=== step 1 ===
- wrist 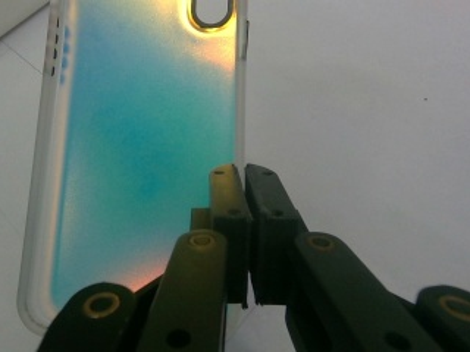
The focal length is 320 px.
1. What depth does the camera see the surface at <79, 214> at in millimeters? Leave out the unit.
96
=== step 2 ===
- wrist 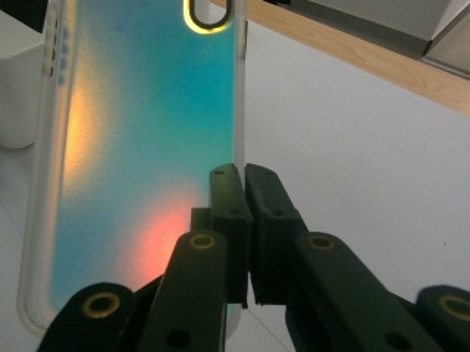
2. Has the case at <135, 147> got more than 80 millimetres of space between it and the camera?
Yes
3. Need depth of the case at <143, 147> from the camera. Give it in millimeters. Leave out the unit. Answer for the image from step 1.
101
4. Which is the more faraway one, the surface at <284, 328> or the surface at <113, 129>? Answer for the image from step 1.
surface at <284, 328>
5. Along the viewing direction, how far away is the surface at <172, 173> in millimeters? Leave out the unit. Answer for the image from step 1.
101
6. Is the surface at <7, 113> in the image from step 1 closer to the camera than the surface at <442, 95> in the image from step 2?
Yes
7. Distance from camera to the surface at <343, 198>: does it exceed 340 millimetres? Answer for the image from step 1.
No
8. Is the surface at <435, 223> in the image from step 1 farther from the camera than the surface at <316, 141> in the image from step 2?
No
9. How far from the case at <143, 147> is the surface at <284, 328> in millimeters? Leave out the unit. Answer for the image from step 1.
120
